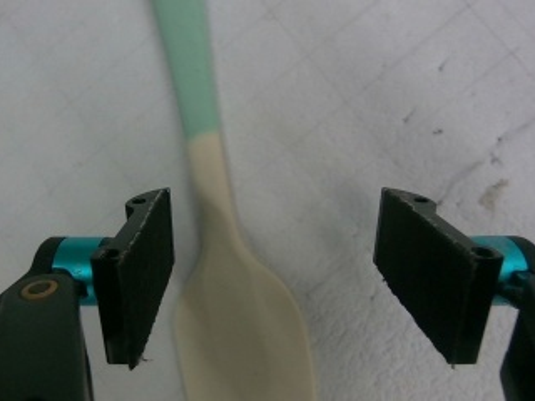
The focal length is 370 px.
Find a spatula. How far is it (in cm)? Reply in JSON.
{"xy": [241, 329], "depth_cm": 11.6}
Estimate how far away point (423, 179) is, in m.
0.113
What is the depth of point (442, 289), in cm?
7.1
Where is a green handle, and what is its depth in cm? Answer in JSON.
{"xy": [189, 54], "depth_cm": 12.1}
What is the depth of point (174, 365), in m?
0.120
